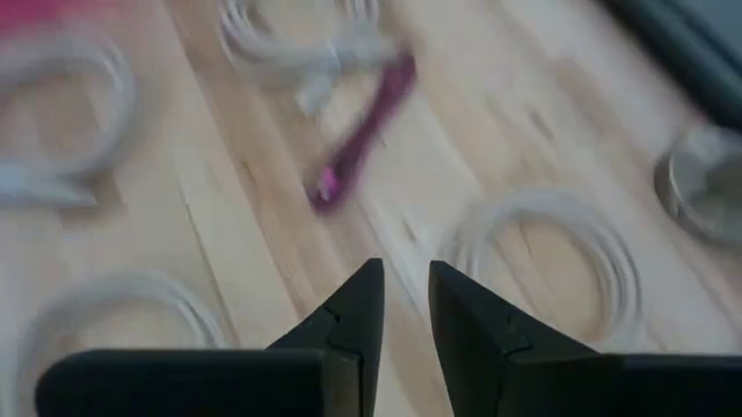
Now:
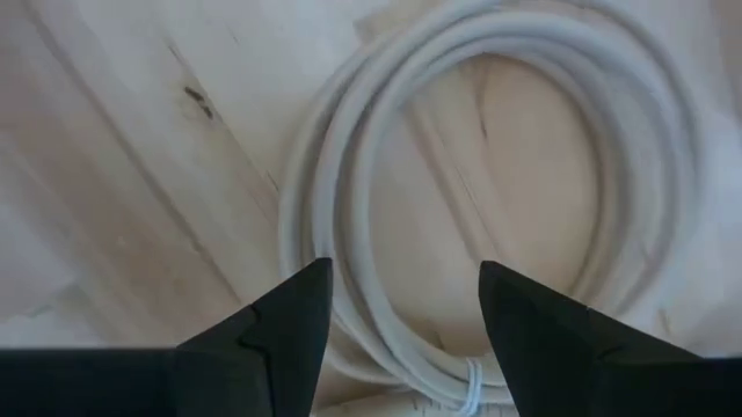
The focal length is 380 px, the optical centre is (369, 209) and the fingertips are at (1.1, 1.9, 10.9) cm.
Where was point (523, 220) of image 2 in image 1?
[558, 289]
